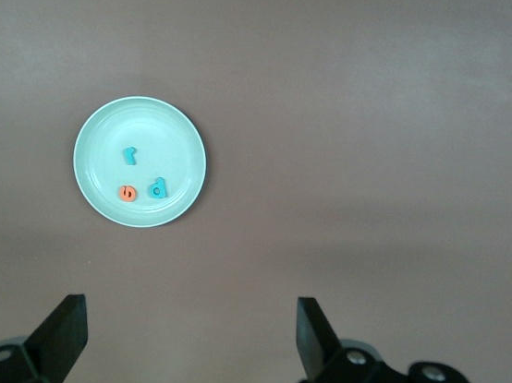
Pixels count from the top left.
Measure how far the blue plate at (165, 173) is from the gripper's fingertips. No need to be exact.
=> The distance separating the blue plate at (165, 173) from the fingertips is 41 centimetres.
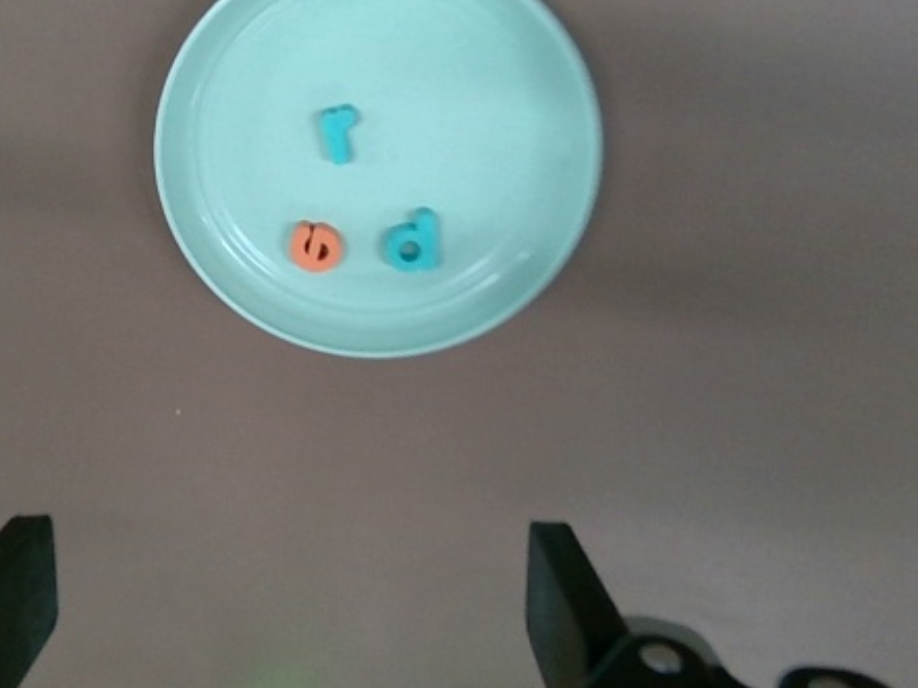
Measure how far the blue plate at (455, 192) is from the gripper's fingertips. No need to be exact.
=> The distance separating the blue plate at (455, 192) from the fingertips is 25 centimetres.
